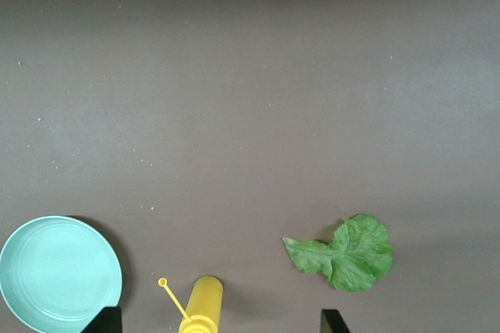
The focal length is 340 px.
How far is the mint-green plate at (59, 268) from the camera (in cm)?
55.0
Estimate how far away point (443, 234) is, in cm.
52.4
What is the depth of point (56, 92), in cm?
51.9
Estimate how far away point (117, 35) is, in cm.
50.5
